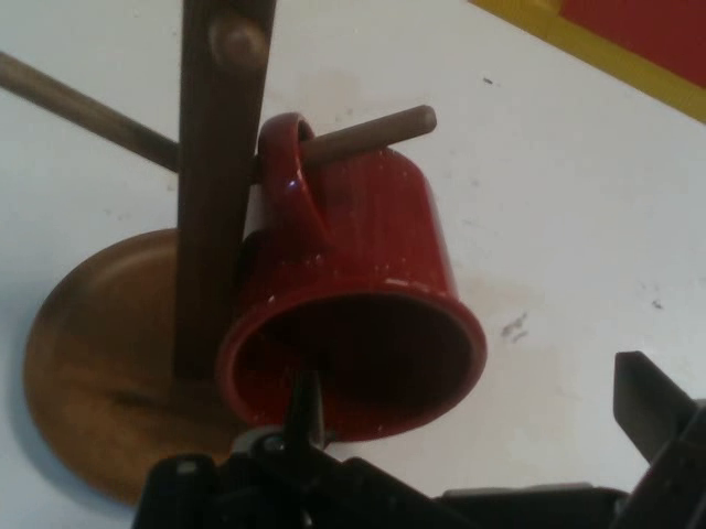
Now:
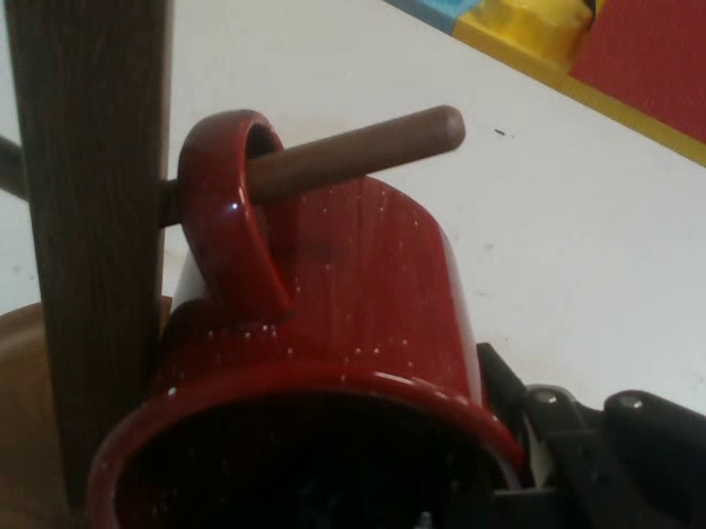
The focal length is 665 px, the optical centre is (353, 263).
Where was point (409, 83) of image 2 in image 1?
[408, 39]
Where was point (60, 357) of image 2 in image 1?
[185, 268]
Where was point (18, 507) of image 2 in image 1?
[142, 376]
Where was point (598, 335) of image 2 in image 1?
[562, 252]
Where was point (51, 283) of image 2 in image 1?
[186, 221]
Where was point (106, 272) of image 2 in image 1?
[220, 214]
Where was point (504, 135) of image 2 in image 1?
[492, 83]
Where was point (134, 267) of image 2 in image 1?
[236, 210]
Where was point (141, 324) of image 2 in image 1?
[237, 246]
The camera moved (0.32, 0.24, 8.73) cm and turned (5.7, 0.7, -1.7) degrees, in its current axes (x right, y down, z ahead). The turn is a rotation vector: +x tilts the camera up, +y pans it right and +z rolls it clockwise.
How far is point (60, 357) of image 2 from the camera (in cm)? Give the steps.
Match in image 1: (185, 268)
Lens distortion: small
With the camera's turn undone = (185, 268) rotated by (-5.7, -0.7, 1.7) degrees = (174, 329)
Parallax in x = 174 - 60 = 114 px
Pixels from centre = 174 - 353 = -179 px
Depth = (focal length * move right - pixels from centre * move ahead) / parallax = (665 * 0.32 - (-179) * 8.73) / 114 = (212.8 - (-1562.67)) / 114 = 1775.47 / 114 = 15.6 cm
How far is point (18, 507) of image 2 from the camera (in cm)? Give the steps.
Match in image 1: (142, 376)
Lens distortion: small
With the camera's turn undone = (142, 376) rotated by (-5.7, -0.7, 1.7) degrees = (124, 439)
Parallax in x = 124 - 18 = 106 px
Pixels from centre = 124 - 353 = -229 px
Depth = (focal length * move right - pixels from centre * move ahead) / parallax = (665 * 0.32 - (-229) * 8.73) / 106 = (212.8 - (-1999.17)) / 106 = 2211.97 / 106 = 20.9 cm
